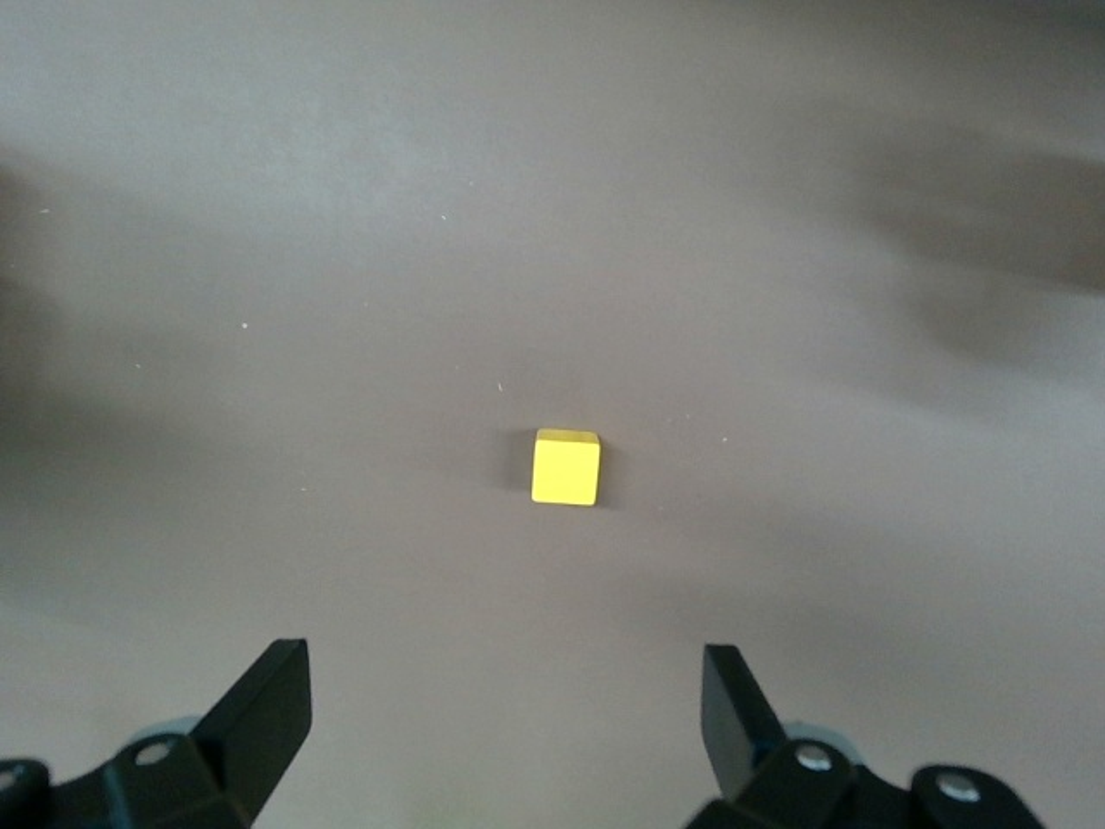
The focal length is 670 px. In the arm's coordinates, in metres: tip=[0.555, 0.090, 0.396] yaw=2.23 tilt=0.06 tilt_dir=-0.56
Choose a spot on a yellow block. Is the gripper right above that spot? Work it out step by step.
Yellow block: at (565, 456)
Going straight down, the gripper lands at: (566, 422)
Gap right in the picture ≈ 0.001 m
Gap up in the picture ≈ -0.020 m
Picture right, in the arm's axes = (cos(yaw), sin(yaw)) = (cos(2.23), sin(2.23)) = (-0.612, 0.790)
Picture up, in the arm's axes = (-sin(yaw), cos(yaw)) = (-0.790, -0.612)
Move = gap right × picture right + gap up × picture up = 0.001 × (-0.612, 0.790) + (-0.020) × (-0.790, -0.612) = (0.015, 0.013) m
Target = tip + move = (0.555, 0.090) + (0.015, 0.013) = (0.570, 0.103) m
Length of the move = √(0.015² + 0.013²) = 0.01985 m
Lined up (within 0.02 m)? 0.01985 < 0.02, so yes
